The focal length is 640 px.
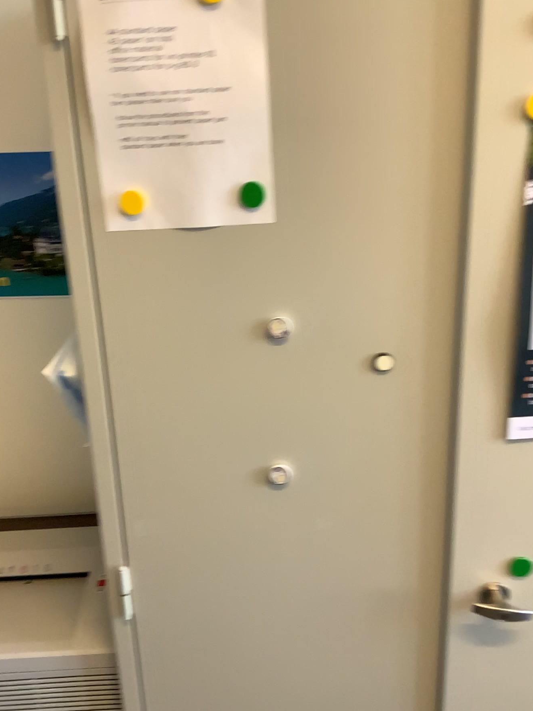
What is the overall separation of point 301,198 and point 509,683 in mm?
789

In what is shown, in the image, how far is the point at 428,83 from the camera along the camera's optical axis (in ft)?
2.43

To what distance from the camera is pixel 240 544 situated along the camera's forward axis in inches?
37.1

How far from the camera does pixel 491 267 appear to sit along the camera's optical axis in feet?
2.56

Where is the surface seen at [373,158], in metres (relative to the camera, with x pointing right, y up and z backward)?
(0.13, 0.24, -0.77)

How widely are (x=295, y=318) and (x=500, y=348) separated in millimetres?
261

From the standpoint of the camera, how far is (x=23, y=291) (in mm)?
1349

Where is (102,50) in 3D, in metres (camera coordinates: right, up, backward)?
(-0.19, 0.35, -0.74)

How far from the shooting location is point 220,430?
0.89 m

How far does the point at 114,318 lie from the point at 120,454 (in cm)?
20

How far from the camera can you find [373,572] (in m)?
0.95

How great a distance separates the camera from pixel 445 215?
781 mm

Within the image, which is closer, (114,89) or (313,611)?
(114,89)

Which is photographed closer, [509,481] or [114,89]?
[114,89]

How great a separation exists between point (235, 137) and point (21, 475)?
1.04 m

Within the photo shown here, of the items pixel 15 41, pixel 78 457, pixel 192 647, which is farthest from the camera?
pixel 78 457

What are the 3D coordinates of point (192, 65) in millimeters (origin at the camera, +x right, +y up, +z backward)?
(-86, 340, -746)

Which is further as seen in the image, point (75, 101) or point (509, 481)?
point (509, 481)

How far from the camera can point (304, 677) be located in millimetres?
1013

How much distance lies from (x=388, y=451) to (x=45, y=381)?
0.84 meters

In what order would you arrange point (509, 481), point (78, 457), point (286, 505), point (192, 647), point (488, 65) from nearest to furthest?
point (488, 65) < point (509, 481) < point (286, 505) < point (192, 647) < point (78, 457)

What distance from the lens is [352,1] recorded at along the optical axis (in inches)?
28.3

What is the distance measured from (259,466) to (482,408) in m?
0.31
